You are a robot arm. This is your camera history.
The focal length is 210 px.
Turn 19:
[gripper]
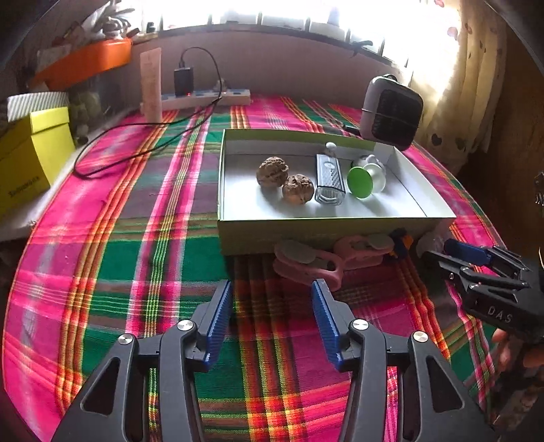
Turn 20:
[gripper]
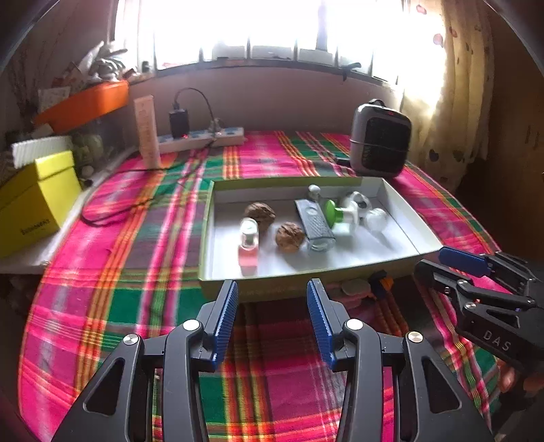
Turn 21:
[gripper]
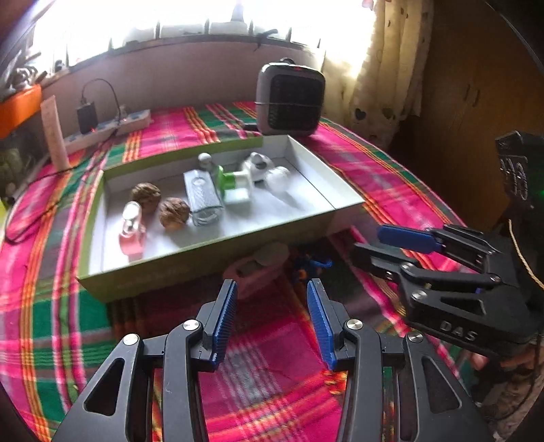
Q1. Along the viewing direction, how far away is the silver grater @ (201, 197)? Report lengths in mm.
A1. 172 millimeters

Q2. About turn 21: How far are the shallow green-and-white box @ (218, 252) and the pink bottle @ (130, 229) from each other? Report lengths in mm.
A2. 78 millimeters

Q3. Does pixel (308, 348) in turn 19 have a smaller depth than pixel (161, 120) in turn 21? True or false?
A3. true

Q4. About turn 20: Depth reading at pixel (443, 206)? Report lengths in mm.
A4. 303 millimeters

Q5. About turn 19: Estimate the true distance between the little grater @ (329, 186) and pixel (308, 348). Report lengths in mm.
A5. 131 millimeters

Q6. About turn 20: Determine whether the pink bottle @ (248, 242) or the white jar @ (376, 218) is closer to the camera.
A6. the pink bottle

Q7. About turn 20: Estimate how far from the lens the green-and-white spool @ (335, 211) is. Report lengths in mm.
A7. 216 millimeters

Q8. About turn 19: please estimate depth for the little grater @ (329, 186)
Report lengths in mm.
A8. 177 millimeters

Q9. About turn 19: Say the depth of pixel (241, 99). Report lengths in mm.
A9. 380 millimeters

